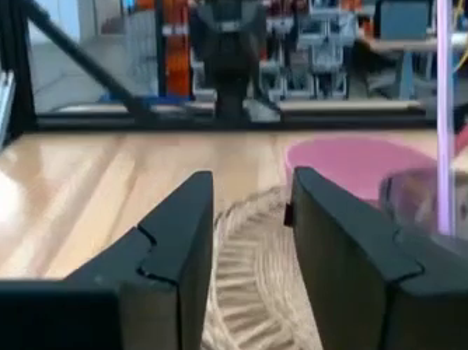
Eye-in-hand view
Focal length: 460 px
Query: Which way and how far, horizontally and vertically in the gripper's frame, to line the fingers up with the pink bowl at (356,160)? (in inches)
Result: The in-plane displacement from the gripper axis to the pink bowl at (356,160) amounts to 6 in to the right and 7 in down.
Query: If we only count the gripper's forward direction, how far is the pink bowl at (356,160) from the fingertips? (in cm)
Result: Only counting the approach direction, the pink bowl at (356,160) is forward of the fingertip plane by 35 cm.
